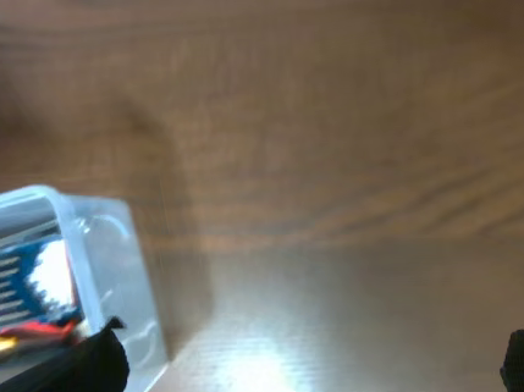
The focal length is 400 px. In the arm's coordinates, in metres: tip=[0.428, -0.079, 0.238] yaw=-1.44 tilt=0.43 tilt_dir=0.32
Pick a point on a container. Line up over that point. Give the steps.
Container: at (93, 220)
Going straight down, the gripper lands at: (337, 256)
Offset right in the image ≈ -0.192 m
Offset up in the image ≈ 0.031 m
Image right, in the arm's axes = (cos(yaw), sin(yaw)) = (cos(-1.44), sin(-1.44)) = (0.130, -0.991)
Image up, in the arm's axes = (-sin(yaw), cos(yaw)) = (0.991, 0.130)
Move = offset right × image right + offset up × image up = -0.192 × (0.130, -0.991) + 0.031 × (0.991, 0.130) = (0.006, 0.194) m
Target = tip + move = (0.428, -0.079) + (0.006, 0.194) = (0.434, 0.115) m
Length of the move = √(0.006² + 0.194²) = 0.194 m
Lined up before moving (within 0.02 m)? 0.194 ≥ 0.02, so no
